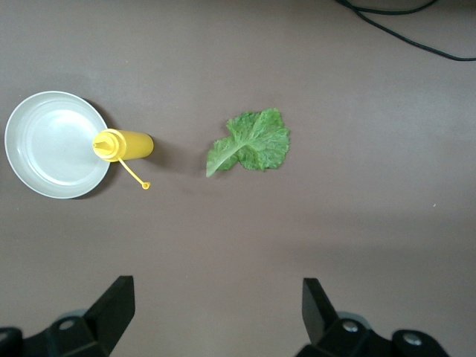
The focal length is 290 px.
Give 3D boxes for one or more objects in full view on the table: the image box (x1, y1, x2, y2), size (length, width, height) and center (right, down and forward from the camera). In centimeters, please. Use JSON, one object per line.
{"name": "yellow squeeze bottle", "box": [92, 129, 153, 190], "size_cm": [9.8, 3.9, 16.3], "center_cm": [-17.2, -2.9, 47.4]}
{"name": "green lettuce leaf", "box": [206, 109, 289, 177], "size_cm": [15.3, 11.0, 3.8], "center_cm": [1.8, -6.8, 52.9]}

